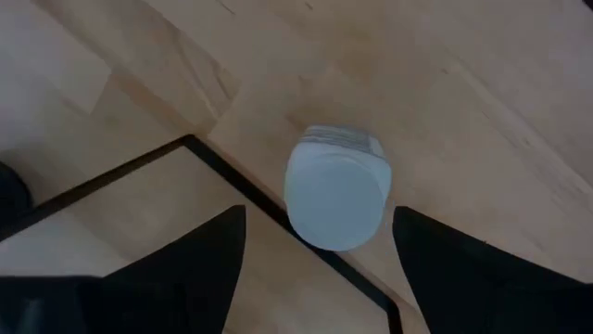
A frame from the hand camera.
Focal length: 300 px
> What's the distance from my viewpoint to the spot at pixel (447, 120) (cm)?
18.9 centimetres
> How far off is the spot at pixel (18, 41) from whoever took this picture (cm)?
21.6 centimetres
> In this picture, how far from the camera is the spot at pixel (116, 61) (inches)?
8.2 inches
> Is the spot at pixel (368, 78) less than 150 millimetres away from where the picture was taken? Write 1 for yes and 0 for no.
0
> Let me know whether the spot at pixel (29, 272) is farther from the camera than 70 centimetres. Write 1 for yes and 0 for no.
0
